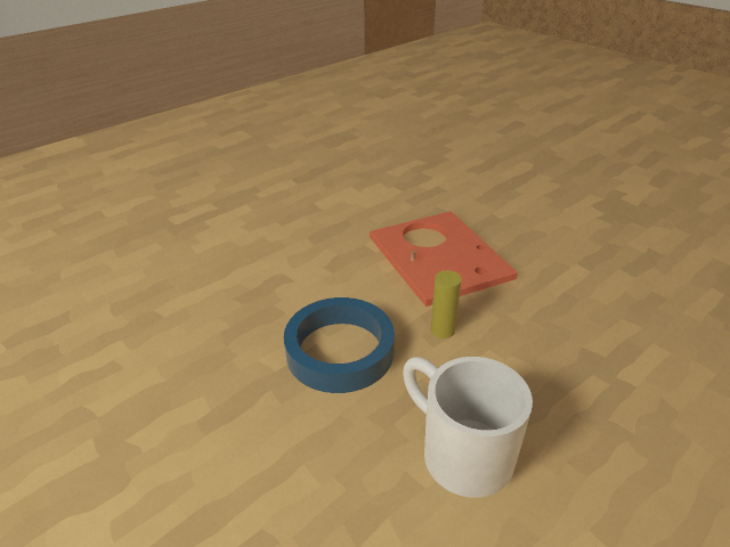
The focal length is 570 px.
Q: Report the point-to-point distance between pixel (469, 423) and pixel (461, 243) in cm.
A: roughly 25 cm
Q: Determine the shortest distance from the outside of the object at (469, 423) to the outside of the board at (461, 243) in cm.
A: roughly 13 cm
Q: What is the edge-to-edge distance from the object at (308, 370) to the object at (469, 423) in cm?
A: roughly 3 cm
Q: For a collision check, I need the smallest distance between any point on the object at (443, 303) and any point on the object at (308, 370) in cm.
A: roughly 4 cm
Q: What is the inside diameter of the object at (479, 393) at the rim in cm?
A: roughly 6 cm
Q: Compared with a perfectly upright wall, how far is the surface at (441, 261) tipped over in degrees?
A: roughly 90°
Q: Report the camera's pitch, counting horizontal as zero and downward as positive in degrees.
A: roughly 37°
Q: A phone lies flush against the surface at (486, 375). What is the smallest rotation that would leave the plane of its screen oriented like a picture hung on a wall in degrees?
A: roughly 1°
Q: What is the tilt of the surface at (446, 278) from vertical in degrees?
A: roughly 90°
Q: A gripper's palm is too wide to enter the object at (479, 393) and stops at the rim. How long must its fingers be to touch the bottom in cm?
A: roughly 7 cm
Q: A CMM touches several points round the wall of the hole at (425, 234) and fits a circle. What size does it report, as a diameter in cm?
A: roughly 5 cm
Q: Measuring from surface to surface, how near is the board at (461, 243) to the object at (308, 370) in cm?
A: roughly 6 cm
